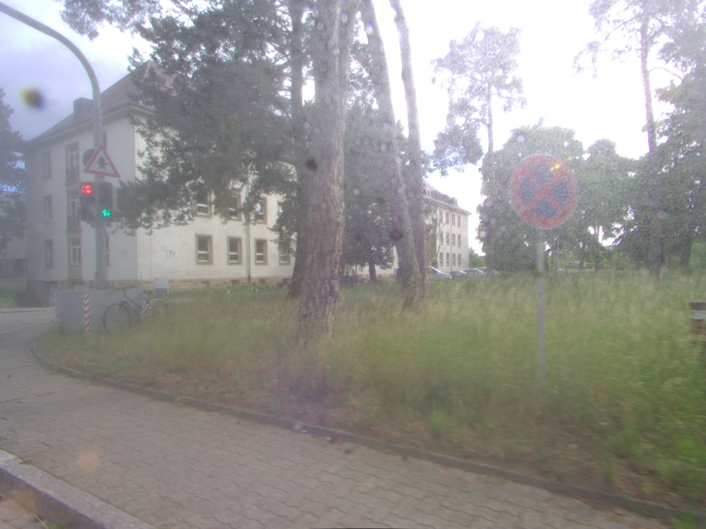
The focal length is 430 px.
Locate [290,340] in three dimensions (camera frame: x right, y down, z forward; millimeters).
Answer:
(-786, 933, 5503)

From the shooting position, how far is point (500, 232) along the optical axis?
44.0m

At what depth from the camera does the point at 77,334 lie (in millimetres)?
8987

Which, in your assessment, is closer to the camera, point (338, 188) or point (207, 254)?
point (338, 188)

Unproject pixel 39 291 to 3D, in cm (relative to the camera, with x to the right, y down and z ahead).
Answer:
(-2649, 221, 3715)

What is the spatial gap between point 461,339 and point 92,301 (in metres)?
8.48

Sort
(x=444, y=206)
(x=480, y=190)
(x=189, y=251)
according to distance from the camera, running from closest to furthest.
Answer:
(x=189, y=251) → (x=480, y=190) → (x=444, y=206)

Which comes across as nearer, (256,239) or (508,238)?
(256,239)

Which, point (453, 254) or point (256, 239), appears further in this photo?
point (453, 254)

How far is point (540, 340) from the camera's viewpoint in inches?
186

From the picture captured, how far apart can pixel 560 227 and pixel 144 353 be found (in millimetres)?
5867

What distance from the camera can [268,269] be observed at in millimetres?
38798

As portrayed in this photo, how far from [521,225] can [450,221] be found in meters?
32.8

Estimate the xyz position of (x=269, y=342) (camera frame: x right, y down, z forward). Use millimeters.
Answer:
(-1068, 972, 5577)

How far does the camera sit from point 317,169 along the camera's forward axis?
613 centimetres

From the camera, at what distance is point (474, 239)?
49.3 meters

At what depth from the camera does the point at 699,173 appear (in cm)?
3810

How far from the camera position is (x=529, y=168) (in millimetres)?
3493

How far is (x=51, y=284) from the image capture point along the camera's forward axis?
36874 millimetres

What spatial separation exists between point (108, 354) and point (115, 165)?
217 inches

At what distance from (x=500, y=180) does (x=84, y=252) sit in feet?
133

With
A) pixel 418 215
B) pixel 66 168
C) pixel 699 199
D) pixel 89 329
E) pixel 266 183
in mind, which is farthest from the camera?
pixel 699 199

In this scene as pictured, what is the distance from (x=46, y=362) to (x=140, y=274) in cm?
2389
